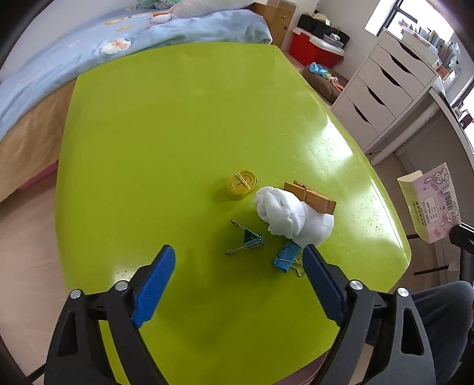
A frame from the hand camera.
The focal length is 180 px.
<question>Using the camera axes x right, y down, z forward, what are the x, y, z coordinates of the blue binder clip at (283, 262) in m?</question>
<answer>(0.039, 0.054, 0.150)</answer>
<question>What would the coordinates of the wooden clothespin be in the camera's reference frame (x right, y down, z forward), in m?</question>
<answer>(0.062, -0.001, 0.140)</answer>
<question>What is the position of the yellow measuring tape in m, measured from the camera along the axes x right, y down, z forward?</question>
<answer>(0.001, -0.015, 0.162)</answer>
